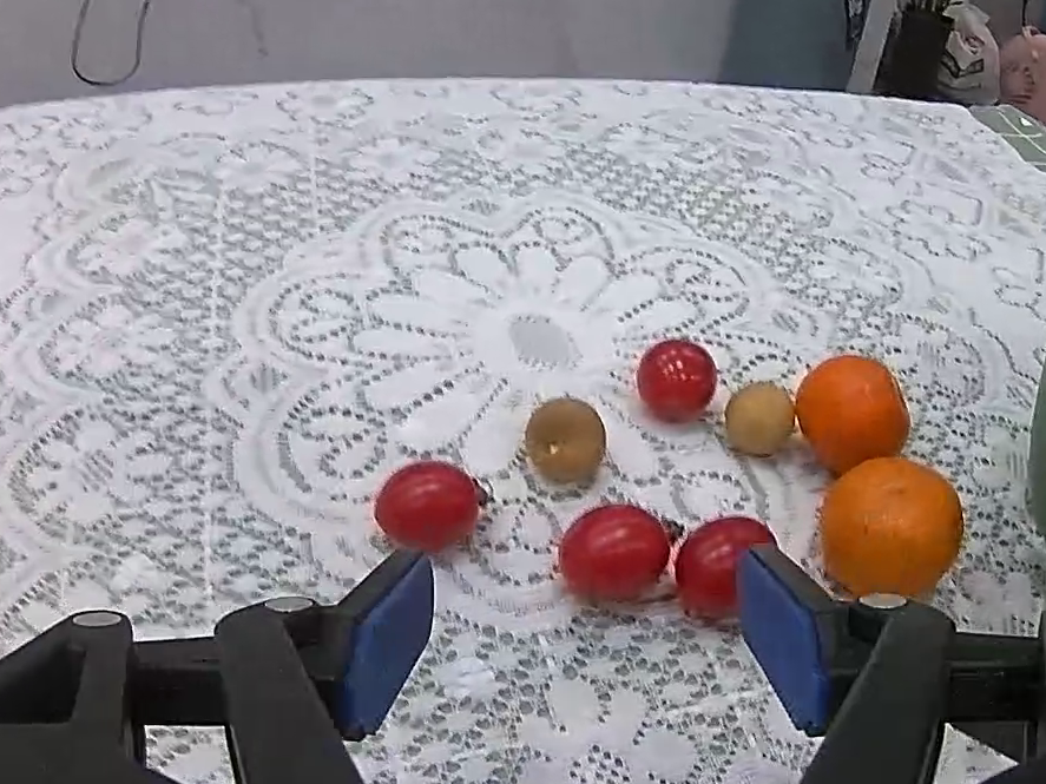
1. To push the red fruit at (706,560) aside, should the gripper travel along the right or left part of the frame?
Right
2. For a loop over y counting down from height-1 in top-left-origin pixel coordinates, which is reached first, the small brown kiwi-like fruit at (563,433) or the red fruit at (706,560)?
The red fruit
